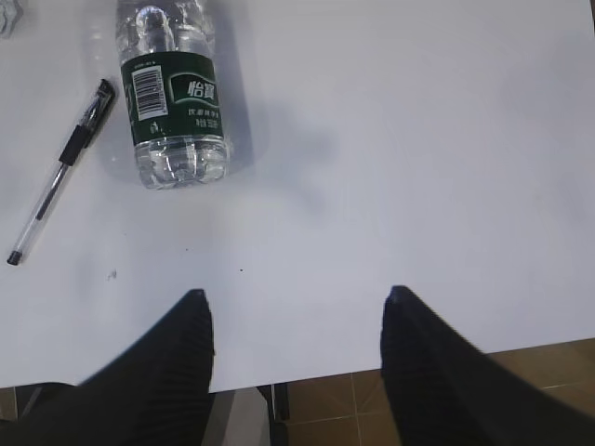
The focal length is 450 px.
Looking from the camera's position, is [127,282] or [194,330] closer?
[194,330]

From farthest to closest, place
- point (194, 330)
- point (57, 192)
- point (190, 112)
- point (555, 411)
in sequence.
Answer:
point (57, 192) > point (190, 112) > point (194, 330) > point (555, 411)

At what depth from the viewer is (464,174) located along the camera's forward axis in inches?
13.84

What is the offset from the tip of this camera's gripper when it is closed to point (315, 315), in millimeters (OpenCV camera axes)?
(14, 59, 229)

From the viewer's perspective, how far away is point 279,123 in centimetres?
34.9

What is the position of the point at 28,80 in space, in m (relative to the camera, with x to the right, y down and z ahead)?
(-0.203, -0.094, 0.345)

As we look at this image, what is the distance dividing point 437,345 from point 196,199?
283 millimetres

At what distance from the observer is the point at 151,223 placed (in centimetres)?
34.7

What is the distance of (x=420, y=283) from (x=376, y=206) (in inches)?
2.68

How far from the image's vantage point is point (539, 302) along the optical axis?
354mm

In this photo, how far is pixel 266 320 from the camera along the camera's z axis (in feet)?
1.145

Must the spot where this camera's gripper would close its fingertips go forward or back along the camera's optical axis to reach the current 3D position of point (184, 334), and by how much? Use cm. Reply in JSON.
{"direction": "back", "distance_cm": 2.9}

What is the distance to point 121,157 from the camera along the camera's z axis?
0.346 m

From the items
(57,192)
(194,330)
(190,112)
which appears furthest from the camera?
(57,192)

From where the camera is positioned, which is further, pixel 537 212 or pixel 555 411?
pixel 537 212

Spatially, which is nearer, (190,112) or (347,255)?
(190,112)

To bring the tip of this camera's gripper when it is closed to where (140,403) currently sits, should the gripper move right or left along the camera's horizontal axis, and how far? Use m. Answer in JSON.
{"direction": "left", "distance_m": 0.023}

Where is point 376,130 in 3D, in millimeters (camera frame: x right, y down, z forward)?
(59, -57, 350)

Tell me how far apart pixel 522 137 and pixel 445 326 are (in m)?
0.303

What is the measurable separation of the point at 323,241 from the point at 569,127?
0.680 ft

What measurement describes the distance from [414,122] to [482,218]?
0.299 ft

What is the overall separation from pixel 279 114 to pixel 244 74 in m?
0.040

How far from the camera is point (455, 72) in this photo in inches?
13.81

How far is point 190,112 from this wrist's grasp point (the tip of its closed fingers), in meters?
0.202

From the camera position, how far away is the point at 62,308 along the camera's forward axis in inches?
13.61

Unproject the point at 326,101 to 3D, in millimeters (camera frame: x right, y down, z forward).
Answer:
(21, -79, 349)

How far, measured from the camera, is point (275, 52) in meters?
0.349
